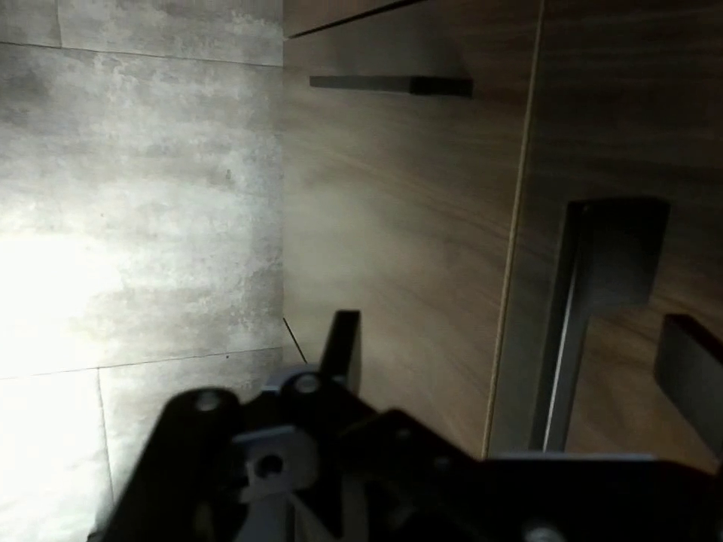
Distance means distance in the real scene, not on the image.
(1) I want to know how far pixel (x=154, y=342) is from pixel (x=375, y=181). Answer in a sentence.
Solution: I get 60.1 cm.
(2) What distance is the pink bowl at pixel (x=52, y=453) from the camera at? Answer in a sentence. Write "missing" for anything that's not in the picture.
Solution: missing
